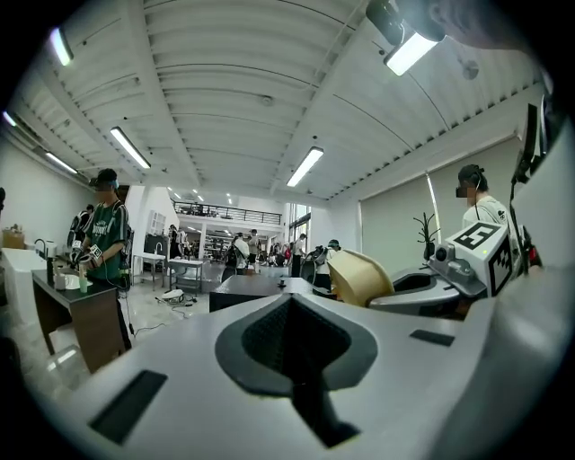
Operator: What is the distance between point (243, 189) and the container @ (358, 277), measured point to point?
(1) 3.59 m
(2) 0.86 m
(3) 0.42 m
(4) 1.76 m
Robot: 1
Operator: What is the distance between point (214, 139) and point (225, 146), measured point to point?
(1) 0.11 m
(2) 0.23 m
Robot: 2
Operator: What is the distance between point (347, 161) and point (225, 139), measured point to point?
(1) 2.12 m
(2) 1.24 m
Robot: 1
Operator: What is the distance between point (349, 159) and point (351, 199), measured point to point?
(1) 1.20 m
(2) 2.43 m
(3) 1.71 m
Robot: 1
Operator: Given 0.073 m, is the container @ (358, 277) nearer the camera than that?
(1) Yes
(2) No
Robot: 2
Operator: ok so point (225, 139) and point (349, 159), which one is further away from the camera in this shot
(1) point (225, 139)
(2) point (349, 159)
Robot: 2
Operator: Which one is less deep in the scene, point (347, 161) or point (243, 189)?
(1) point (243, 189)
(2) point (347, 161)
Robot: 2
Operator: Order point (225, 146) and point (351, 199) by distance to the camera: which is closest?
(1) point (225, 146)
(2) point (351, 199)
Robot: 1
